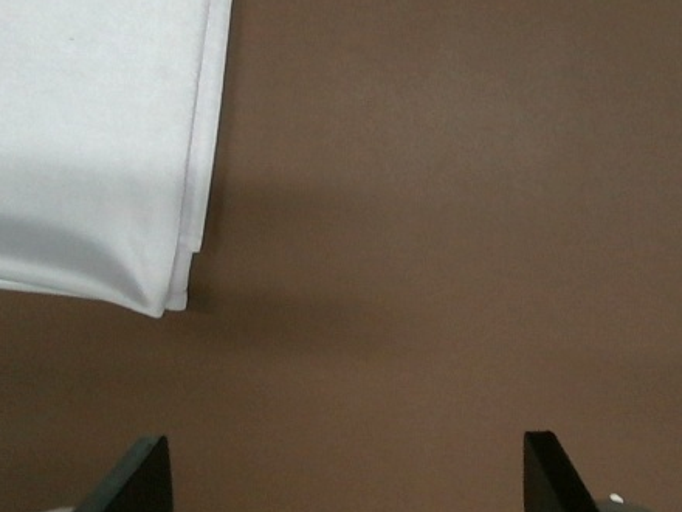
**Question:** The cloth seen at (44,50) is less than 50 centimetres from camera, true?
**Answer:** Yes.

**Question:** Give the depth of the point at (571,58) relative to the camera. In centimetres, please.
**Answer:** Approximately 36.6 centimetres.

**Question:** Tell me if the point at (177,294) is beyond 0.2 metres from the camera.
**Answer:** Yes.

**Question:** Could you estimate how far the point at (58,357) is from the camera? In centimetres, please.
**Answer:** Approximately 39.5 centimetres.

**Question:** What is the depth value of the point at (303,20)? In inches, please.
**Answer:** Approximately 14.3 inches.

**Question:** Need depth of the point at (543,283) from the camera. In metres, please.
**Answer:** Approximately 0.387 metres.

